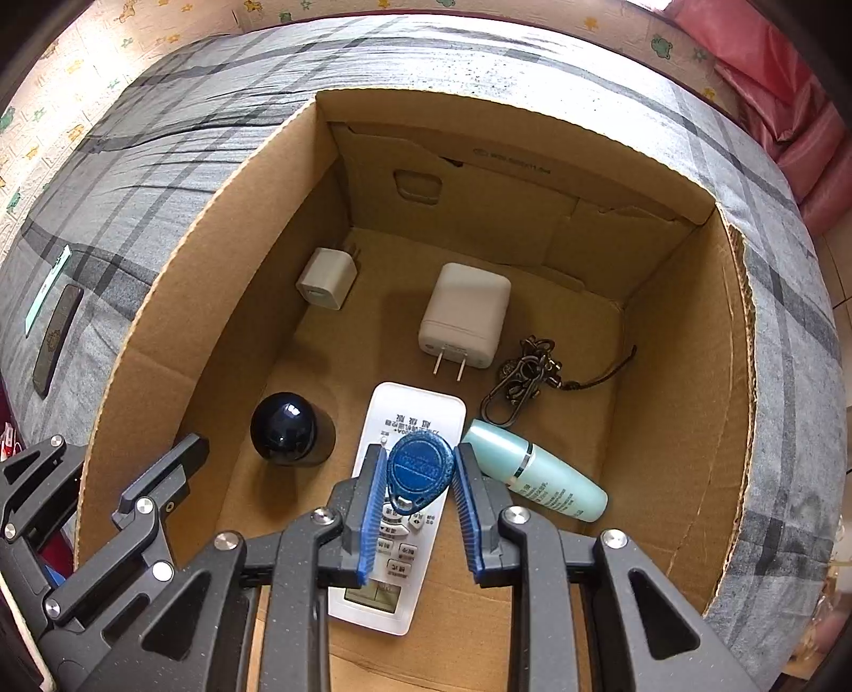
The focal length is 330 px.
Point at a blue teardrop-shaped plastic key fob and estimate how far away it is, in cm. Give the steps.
Pixel: (421, 460)
Opposite edges: (420, 430), (420, 510)
Span in the image = 510 - 430 = 80 px
Actual span ≈ 3.0 cm
Distance = focal length · actual span / span in the image = 330 · 3.0 / 80 = 12.4 cm
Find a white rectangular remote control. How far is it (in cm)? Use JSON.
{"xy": [400, 409], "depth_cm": 15.7}
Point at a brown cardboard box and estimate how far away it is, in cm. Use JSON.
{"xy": [421, 181], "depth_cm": 16.9}
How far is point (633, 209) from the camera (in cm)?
12.6
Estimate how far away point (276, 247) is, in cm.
15.1
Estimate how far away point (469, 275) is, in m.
0.177
